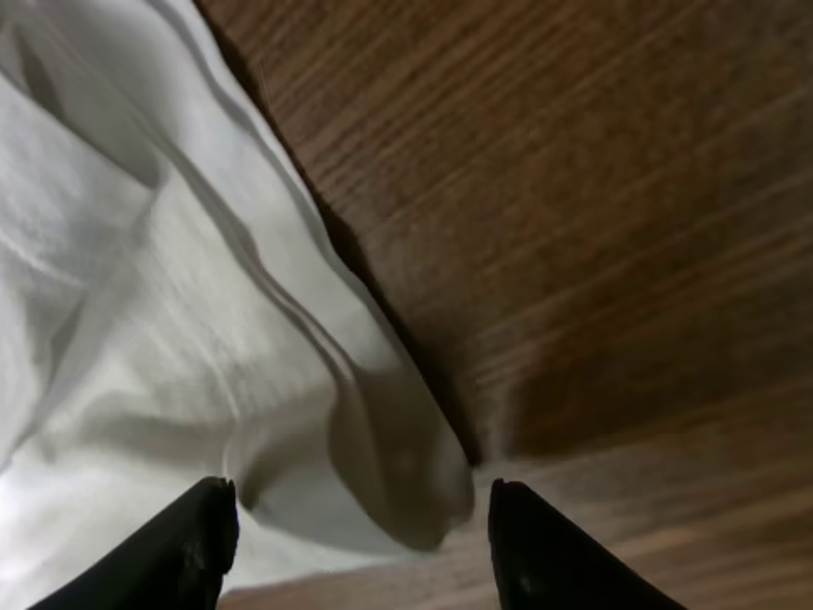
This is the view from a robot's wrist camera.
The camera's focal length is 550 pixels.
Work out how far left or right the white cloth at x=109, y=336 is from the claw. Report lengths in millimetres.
Left 59 mm.
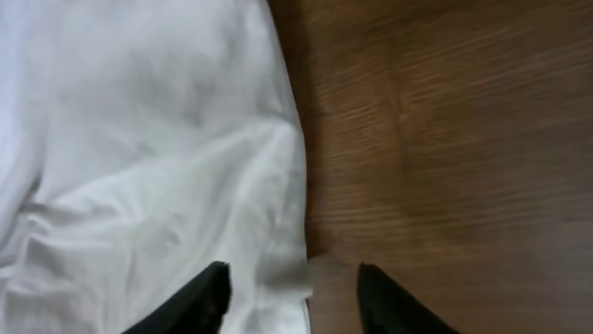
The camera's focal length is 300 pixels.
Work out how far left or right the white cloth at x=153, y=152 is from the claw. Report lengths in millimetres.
Left 79 mm.
